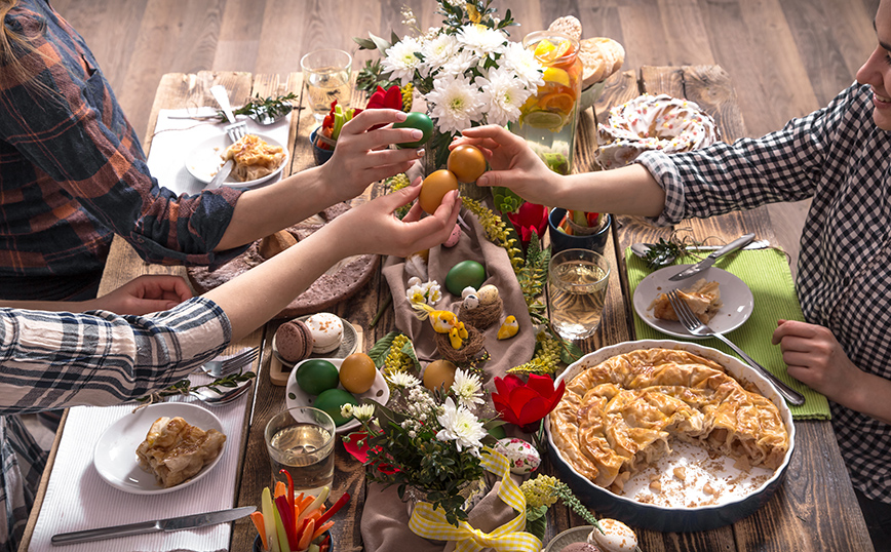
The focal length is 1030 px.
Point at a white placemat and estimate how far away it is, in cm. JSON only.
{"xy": [188, 138], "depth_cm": 159.1}
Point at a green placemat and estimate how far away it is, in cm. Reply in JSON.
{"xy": [761, 320], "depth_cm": 129.3}
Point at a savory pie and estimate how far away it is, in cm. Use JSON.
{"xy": [662, 412], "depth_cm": 114.9}
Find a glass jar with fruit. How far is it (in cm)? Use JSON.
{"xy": [550, 103], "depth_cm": 135.8}
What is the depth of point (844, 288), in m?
1.280
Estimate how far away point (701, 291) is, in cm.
129.3
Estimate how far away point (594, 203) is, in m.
1.339
